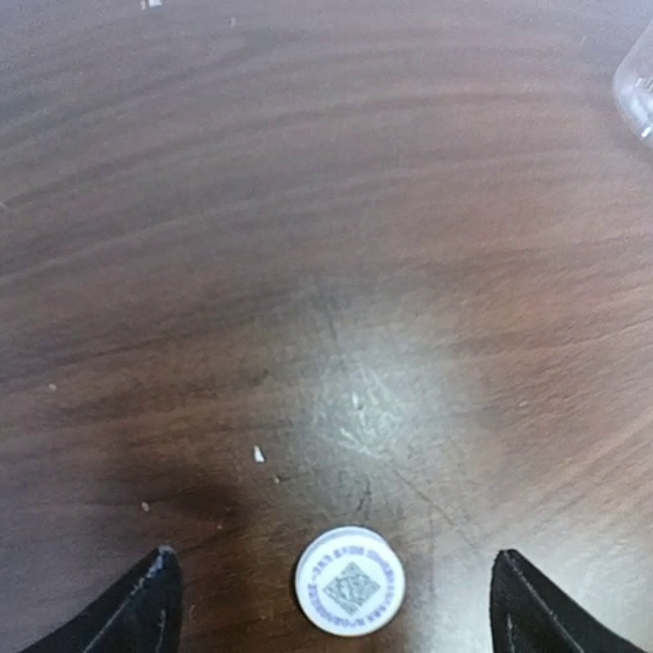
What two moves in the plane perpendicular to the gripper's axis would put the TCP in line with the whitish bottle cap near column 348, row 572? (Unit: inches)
right by 0.1 / down by 0.9

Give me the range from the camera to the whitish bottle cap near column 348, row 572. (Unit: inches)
4.7

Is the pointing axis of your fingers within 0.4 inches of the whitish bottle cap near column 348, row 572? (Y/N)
N

